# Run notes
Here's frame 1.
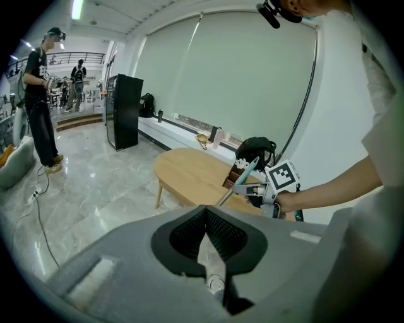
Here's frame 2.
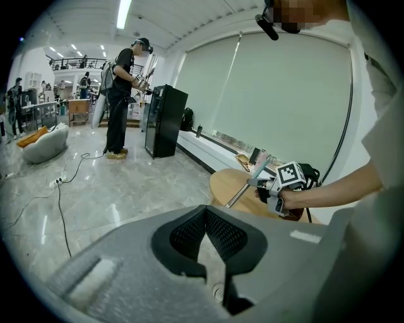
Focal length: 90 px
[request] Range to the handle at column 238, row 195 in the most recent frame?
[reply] Approx. 36.3 centimeters
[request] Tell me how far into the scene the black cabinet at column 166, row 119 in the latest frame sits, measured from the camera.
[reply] Approx. 120.9 centimeters
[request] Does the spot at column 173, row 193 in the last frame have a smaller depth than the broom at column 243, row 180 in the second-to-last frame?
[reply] No
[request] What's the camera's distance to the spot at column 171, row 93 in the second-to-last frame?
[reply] Approx. 139.2 centimeters
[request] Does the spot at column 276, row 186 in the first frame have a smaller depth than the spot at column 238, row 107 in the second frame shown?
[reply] Yes
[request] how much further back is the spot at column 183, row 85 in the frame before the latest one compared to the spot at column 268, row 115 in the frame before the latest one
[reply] Approx. 33.8 centimeters
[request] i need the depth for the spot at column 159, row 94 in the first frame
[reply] Approx. 152.0 centimeters
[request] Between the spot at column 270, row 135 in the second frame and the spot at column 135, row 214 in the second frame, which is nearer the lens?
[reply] The spot at column 135, row 214 in the second frame
